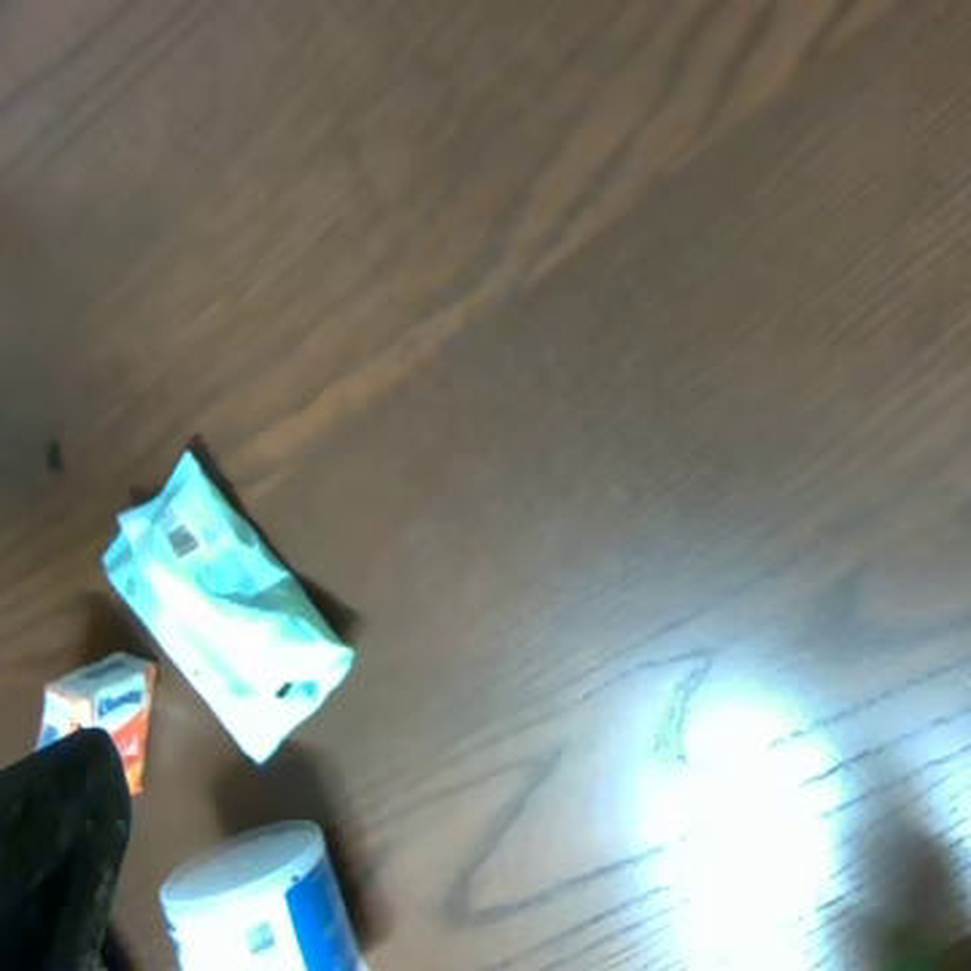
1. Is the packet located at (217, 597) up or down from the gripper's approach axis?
down
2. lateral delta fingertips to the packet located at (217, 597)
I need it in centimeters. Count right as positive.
-16.0
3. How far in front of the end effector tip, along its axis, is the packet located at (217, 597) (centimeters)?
27.8
